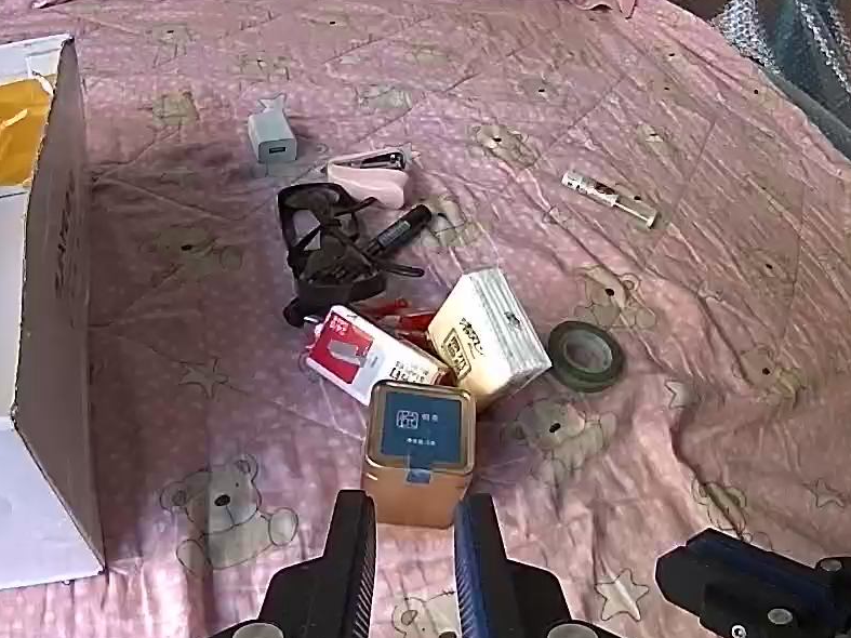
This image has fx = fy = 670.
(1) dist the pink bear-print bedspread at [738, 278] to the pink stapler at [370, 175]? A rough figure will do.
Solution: It's about 293 mm.
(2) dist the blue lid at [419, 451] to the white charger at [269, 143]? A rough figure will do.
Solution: It's about 297 mm.
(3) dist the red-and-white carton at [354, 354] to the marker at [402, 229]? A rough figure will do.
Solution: It's about 123 mm.
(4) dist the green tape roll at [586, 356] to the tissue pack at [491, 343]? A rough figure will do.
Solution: It's about 121 mm.
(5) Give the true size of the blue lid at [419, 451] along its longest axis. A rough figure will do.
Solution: It comes to about 67 mm.
